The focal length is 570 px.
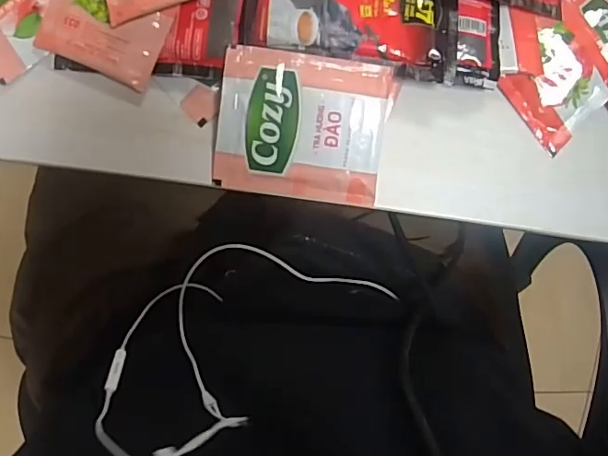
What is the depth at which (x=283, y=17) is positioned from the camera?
24.5 cm

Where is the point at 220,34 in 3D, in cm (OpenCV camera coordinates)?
(-3.6, -8.8, 24.5)

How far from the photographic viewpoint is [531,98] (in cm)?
26.7

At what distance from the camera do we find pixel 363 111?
9.97 inches

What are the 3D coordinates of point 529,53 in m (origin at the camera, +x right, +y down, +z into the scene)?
(0.115, -0.083, 0.256)

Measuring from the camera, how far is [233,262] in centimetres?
41.3

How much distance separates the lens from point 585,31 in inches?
10.18

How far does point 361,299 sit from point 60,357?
0.27 meters

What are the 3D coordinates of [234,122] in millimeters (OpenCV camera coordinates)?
(-31, -48, 252)

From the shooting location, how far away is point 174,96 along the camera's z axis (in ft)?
0.85

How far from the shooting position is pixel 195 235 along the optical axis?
1.639 ft

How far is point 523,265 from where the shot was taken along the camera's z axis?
2.211 ft

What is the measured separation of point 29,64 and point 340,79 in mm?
153

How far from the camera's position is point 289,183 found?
0.26 meters
